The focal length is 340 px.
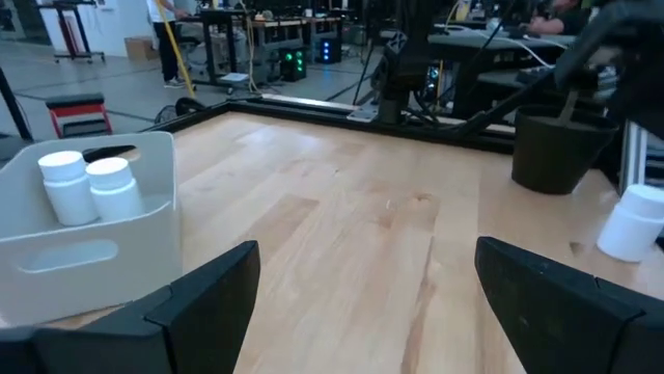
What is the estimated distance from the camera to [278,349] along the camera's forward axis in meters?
0.242

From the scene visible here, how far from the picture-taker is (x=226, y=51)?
4.772 m

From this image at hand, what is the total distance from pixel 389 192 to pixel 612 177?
1.183ft

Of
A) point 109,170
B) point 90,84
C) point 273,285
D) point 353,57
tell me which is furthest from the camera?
point 353,57

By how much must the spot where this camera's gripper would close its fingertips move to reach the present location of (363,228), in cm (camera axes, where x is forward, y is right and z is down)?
(27.1, 2.3, 2.2)

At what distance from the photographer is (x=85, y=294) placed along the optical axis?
9.90 inches

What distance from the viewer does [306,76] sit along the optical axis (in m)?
5.349

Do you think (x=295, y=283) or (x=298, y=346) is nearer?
(x=298, y=346)

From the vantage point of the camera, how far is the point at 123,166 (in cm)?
33.9

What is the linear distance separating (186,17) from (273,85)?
1.357 meters

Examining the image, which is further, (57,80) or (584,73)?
(57,80)

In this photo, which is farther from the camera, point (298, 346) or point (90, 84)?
point (90, 84)

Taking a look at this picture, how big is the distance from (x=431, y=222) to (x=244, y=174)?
271 millimetres

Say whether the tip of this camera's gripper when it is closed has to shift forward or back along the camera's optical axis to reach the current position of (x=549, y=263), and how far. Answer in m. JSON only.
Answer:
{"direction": "back", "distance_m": 0.027}

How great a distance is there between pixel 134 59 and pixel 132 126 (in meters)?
3.490

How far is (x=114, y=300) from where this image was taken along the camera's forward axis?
0.866 ft

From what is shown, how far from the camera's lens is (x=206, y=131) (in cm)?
64.7

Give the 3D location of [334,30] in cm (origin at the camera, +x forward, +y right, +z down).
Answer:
(604.0, -0.1, -289.4)

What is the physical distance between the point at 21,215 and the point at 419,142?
564mm

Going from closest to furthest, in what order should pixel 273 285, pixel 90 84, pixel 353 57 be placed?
pixel 273 285 < pixel 90 84 < pixel 353 57

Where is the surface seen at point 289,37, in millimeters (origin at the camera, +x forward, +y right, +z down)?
(5502, -734, -2516)

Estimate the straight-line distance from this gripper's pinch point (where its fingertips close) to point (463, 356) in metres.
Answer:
0.185

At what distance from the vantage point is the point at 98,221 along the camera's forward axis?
1.179 feet

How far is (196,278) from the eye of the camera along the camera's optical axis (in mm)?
78

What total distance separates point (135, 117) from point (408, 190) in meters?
3.712

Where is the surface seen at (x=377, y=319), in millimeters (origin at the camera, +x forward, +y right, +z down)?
(268, 34, 102)

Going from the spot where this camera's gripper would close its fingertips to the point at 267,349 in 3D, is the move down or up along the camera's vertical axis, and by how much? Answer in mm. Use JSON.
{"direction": "down", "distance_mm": 95}
